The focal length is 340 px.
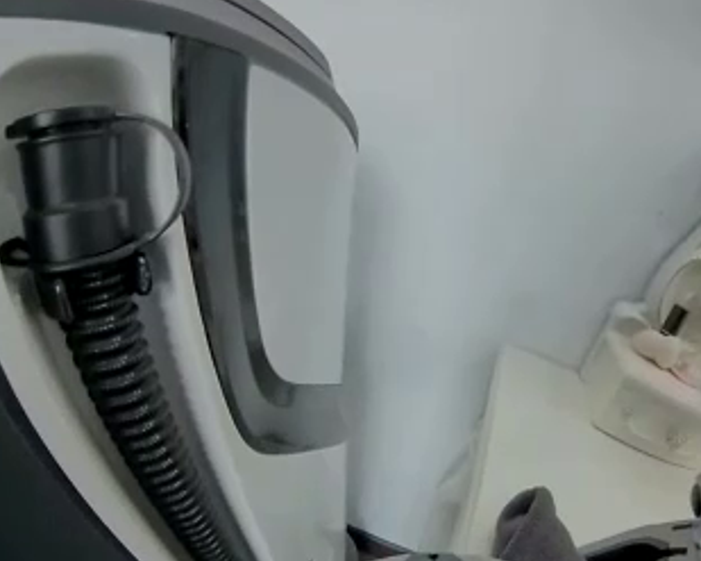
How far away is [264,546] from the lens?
207 millimetres

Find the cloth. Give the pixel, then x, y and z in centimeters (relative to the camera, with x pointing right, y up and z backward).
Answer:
(538, 534), at (9.6, -12.9, -12.5)

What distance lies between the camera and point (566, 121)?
0.392 metres

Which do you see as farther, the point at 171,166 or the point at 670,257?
the point at 670,257

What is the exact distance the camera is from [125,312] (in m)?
0.120

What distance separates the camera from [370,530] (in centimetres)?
74.5

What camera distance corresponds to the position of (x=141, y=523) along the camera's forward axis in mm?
127

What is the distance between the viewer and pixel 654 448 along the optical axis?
0.258 m

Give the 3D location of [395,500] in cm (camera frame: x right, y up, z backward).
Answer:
(8.8, -50.1, -67.3)

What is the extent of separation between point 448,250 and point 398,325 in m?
0.149

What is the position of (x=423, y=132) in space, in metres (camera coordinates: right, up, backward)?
(0.092, 0.208, -0.480)

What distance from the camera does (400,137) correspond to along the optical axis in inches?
19.54

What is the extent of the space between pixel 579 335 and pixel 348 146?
1.324 ft

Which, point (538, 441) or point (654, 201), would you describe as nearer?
point (538, 441)

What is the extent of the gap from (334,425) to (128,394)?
282mm

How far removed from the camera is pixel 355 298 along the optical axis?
584 mm

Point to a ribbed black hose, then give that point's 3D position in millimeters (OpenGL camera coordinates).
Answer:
(137,430), at (-91, -55, -127)

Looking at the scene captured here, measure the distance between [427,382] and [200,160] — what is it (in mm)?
515

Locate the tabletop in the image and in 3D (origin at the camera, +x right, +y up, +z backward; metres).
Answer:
(552, 412), at (0.235, -0.145, -0.332)
